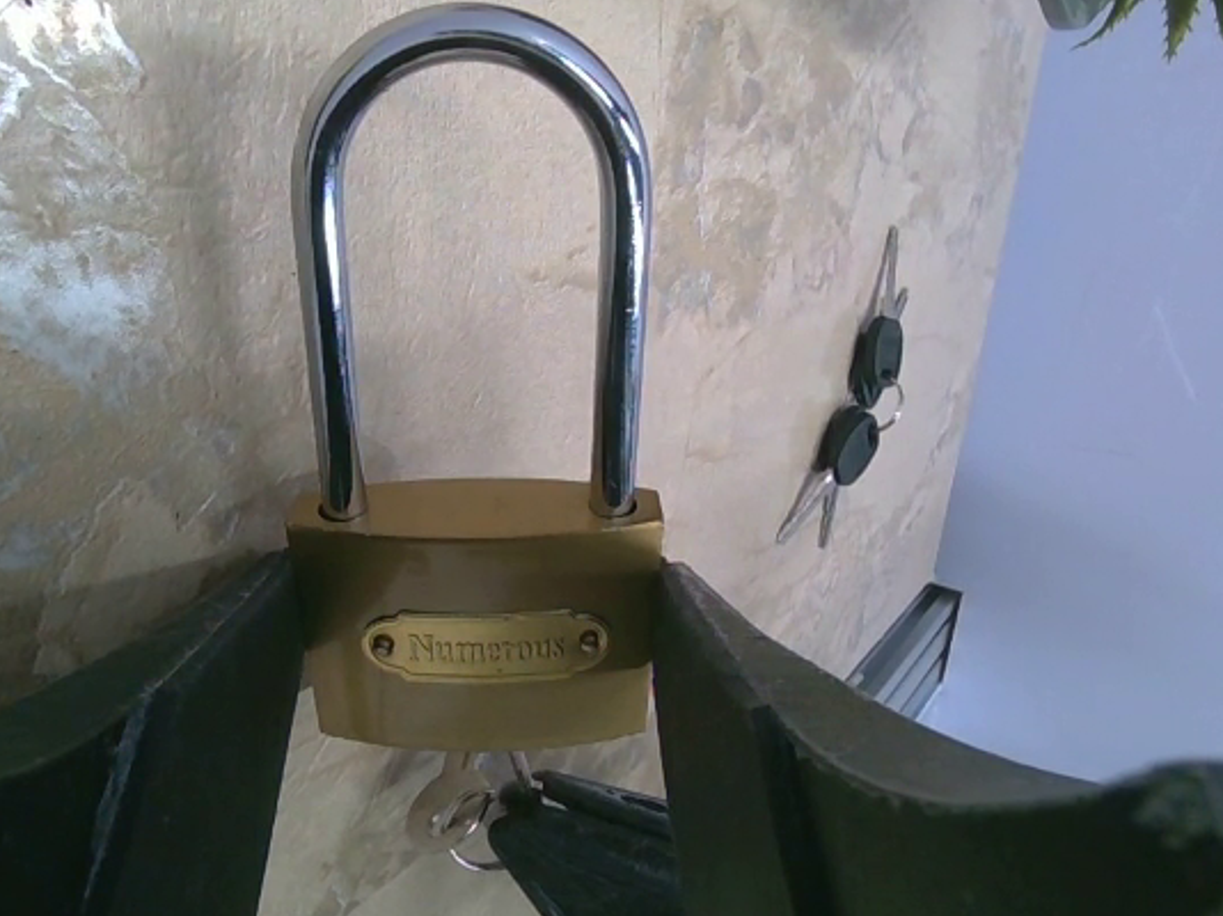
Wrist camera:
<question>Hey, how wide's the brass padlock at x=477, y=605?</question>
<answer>Approximately 0.045 m.</answer>
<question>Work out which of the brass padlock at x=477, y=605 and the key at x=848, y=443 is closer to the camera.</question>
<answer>The brass padlock.</answer>
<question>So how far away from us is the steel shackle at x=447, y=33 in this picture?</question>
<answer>Approximately 0.099 m.</answer>
